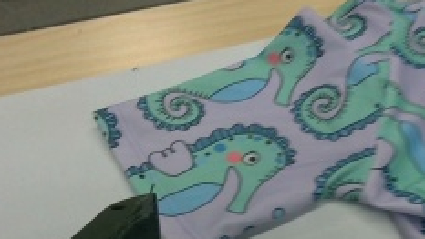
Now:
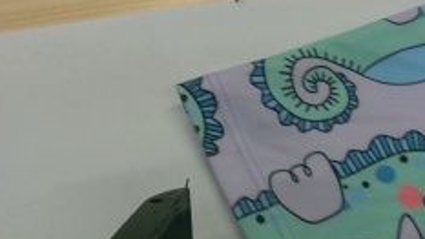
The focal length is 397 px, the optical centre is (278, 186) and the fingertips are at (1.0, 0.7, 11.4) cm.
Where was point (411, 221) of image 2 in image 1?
[234, 169]
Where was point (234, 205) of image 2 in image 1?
[126, 170]
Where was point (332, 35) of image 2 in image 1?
[190, 79]
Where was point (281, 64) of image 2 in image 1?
[156, 96]
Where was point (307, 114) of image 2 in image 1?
[173, 121]
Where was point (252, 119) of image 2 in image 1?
[139, 127]
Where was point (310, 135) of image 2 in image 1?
[175, 133]
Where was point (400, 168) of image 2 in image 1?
[229, 144]
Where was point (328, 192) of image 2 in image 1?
[184, 160]
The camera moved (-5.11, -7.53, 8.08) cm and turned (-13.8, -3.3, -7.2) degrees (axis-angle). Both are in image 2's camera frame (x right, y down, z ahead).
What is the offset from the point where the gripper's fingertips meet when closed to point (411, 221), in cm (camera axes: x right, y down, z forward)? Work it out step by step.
Same point in image 1: (234, 169)
Lens distortion: small
Corrected for the turn = (234, 169) rotated by (13.8, 3.3, 7.2) degrees = (264, 67)
Shift in y = 67 − 221 = -154 px
Pixels from centre = 67 − 186 = -119 px
Depth = (focal length × move down − pixels from centre × move ahead) / shift = (397 × (-7.53) − (-119) × 8.08) / (-154) = (-2989.41 − (-961.52)) / (-154) = -2027.89 / (-154) = 13.2 cm
Right of the camera = (x − centre x) × depth / focal length = (411 − 278) × 13.2 / 397 = 4.4 cm
Down from the camera = (y − centre y) × depth / focal length = (221 − 186) × 13.2 / 397 = 1.2 cm
Offset = (right, down, depth) − fingertips = (4.4, 1.2, 13.2) − (1.0, 0.7, 11.4) = (3.4, 0.5, 1.8) cm
Would the fingertips close on that exact spot? no
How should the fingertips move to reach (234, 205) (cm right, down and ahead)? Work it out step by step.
Same point in image 1: (126, 170)
Lens distortion: small
Corrected for the turn = (126, 170) rotated by (13.8, 3.3, 7.2) degrees = (155, 55)
Shift in y = 55 − 205 = -150 px
Pixels from centre = 55 − 186 = -131 px
Depth = (focal length × move down − pixels from centre × move ahead) / shift = (397 × (-7.53) − (-131) × 8.08) / (-150) = (-2989.41 − (-1058.48)) / (-150) = -1930.93 / (-150) = 12.9 cm
Right of the camera = (x − centre x) × depth / focal length = (234 − 278) × 12.9 / 397 = -1.4 cm
Down from the camera = (y − centre y) × depth / focal length = (205 − 186) × 12.9 / 397 = 0.6 cm
Offset = (right, down, depth) − fingertips = (-1.4, 0.6, 12.9) − (1.0, 0.7, 11.4) = (-2.4, -0.1, 1.5) cm
Would the fingertips close on that exact spot? no
